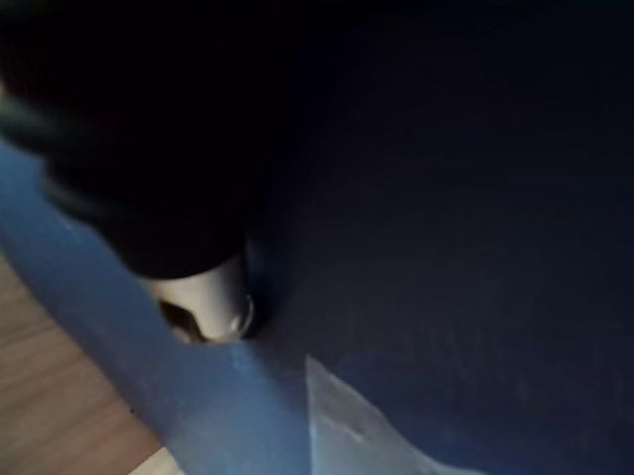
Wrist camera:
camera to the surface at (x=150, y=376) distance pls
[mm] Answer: 182 millimeters.
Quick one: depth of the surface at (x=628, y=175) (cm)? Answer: 4.6 centimeters.
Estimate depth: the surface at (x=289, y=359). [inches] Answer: 4.1 inches.
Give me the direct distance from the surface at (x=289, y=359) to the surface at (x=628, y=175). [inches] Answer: 3.6 inches.
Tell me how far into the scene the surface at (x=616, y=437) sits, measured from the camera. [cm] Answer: 6.1 centimeters.
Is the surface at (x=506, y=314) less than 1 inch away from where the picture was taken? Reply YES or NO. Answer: NO.
